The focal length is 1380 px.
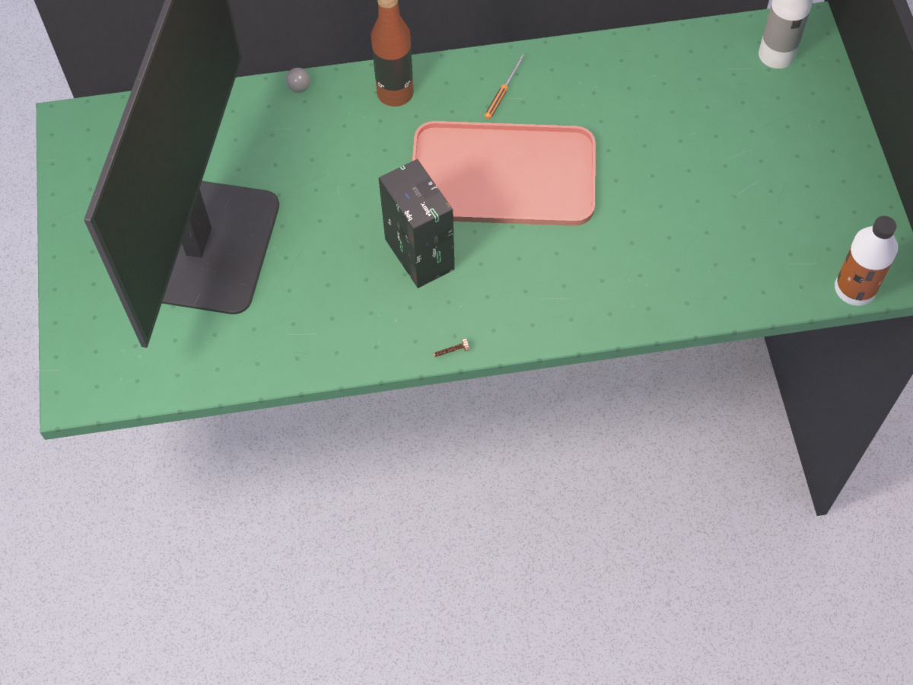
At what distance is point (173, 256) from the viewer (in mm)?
1905

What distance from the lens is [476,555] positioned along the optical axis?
2.74 metres

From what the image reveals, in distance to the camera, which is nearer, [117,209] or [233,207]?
[117,209]

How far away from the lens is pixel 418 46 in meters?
2.64

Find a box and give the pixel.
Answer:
(418, 223)

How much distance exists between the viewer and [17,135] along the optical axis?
10.650 ft

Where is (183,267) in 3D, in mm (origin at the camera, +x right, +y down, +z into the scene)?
(-409, -112, 2070)

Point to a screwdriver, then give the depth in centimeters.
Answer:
[501, 93], 221.4 centimeters

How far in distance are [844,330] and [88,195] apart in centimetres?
131.5

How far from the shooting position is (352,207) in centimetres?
212.9

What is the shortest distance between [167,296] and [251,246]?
0.15m

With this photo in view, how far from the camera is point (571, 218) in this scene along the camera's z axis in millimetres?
2111

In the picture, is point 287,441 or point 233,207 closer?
point 233,207

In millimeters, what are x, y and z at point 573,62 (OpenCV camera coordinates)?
(191, -457, 2258)

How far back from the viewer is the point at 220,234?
6.881 feet

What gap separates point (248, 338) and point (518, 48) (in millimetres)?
675

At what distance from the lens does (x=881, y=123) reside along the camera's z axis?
2.16 meters

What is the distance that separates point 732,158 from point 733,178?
38mm

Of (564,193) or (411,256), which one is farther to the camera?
(564,193)
